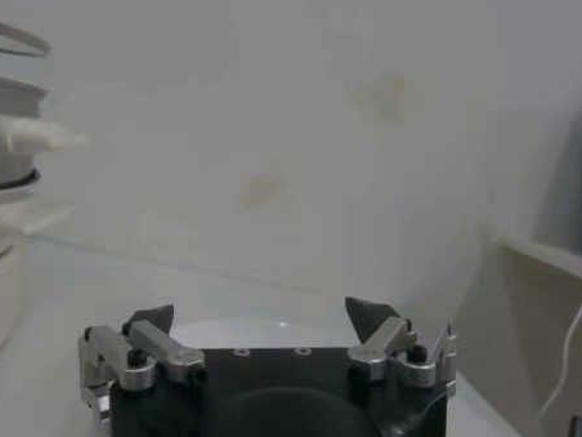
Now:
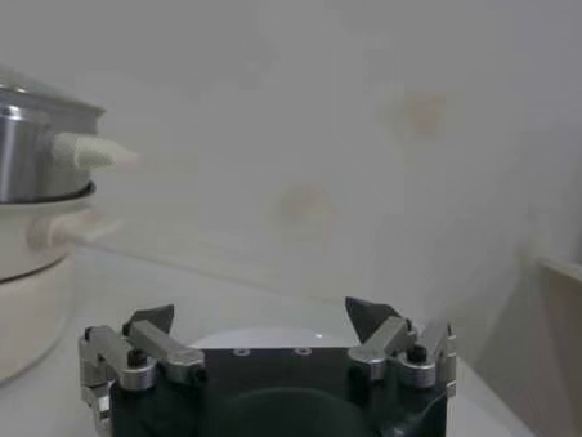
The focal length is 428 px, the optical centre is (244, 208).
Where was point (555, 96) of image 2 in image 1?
[514, 78]
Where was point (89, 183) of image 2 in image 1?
[33, 171]
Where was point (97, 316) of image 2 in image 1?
[50, 312]
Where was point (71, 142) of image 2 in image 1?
[4, 124]
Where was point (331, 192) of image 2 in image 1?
[297, 178]
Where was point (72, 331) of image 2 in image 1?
[25, 330]
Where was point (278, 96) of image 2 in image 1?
[241, 79]
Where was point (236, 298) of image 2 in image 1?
[202, 288]
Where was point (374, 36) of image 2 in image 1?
[336, 18]
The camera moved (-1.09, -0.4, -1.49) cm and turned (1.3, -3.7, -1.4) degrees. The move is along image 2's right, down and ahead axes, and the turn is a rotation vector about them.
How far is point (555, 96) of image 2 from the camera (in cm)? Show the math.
Match in image 1: (514, 78)
Lens distortion: small
With the camera's turn undone = (514, 78) rotated by (-1.3, 3.7, 1.4) degrees = (556, 90)
Parallax in y = 90 - 96 = -6 px, too small to triangulate
Depth ≈ 61.8 cm
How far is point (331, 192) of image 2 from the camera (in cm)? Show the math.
Match in image 1: (297, 178)
Lens distortion: small
With the camera's turn undone = (297, 178) rotated by (-1.3, 3.7, 1.4) degrees = (326, 189)
Parallax in x = 326 - 331 = -5 px, too small to triangulate
Depth ≈ 64.2 cm
